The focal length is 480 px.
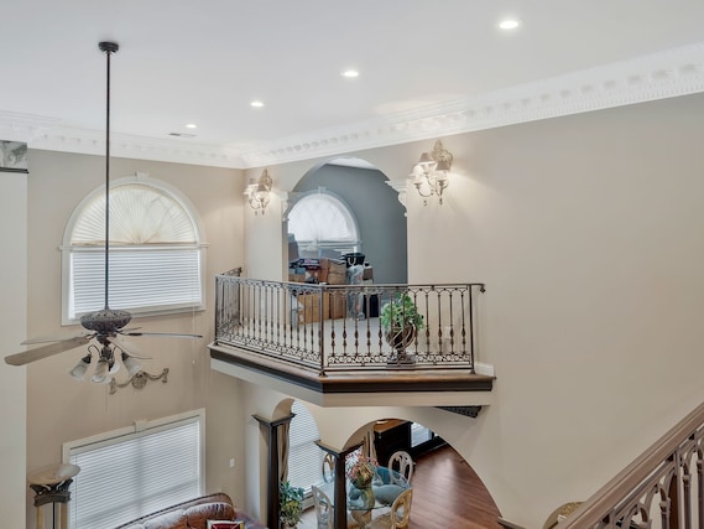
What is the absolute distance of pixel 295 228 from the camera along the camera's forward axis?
812cm

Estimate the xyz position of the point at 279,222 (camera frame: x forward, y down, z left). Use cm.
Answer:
(667, -59, 102)

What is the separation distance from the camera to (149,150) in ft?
20.3

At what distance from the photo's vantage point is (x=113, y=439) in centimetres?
602

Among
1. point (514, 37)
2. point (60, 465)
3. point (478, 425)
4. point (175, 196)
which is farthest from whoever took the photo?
point (175, 196)

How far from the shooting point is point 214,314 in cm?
662

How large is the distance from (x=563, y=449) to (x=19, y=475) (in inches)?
211

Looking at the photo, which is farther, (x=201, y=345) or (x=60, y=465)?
(x=201, y=345)

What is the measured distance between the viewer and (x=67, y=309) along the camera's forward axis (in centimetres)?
563

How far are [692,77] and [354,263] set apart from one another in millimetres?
5491

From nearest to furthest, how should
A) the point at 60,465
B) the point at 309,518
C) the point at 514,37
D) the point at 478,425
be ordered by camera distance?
the point at 514,37, the point at 478,425, the point at 60,465, the point at 309,518

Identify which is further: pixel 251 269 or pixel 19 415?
pixel 251 269

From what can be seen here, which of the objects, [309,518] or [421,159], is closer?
[421,159]

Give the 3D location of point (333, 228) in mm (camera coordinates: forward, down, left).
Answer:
(8506, -641, 330)

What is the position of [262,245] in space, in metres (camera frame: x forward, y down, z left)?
(6.93, -0.27, 1.29)

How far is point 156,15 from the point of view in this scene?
2778mm

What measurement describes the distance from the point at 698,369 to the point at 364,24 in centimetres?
329

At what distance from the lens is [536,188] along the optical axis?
13.7 feet

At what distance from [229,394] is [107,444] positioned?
1.69 metres

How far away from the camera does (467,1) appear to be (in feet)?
8.63

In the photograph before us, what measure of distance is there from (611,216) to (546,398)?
164 centimetres

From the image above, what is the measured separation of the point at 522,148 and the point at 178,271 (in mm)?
4674

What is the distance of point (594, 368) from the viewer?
387 centimetres
